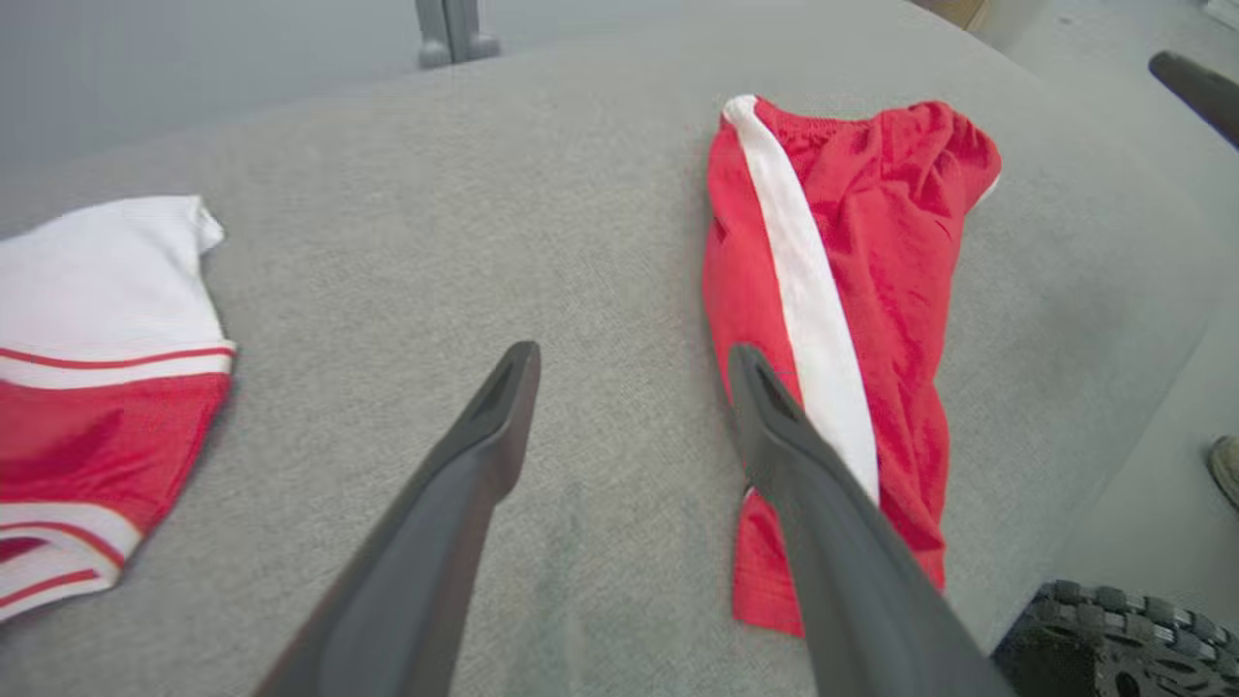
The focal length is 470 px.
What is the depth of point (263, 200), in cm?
25.3
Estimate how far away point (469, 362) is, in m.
0.216
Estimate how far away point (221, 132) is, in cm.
28.7
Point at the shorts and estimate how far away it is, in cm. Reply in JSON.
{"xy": [871, 243], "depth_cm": 23.7}
